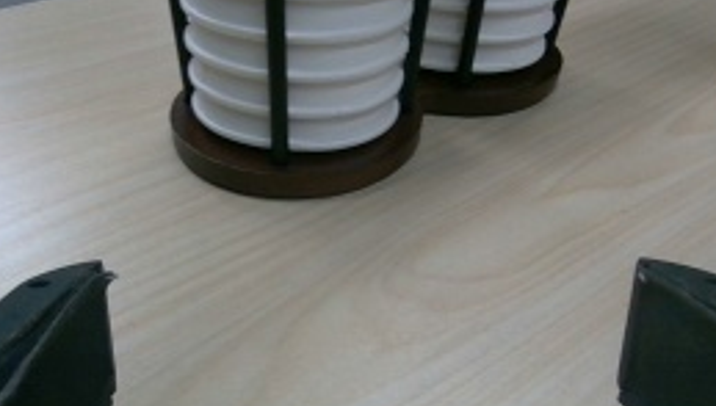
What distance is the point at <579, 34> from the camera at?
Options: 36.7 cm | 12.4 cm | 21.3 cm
36.7 cm
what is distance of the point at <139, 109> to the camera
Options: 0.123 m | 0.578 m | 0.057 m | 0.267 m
0.267 m
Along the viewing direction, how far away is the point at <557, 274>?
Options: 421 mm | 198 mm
198 mm
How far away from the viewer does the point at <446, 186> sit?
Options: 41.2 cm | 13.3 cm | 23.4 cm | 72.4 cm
23.4 cm
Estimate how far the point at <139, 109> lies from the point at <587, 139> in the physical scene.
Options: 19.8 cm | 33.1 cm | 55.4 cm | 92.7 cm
19.8 cm
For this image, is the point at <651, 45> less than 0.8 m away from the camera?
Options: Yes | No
Yes
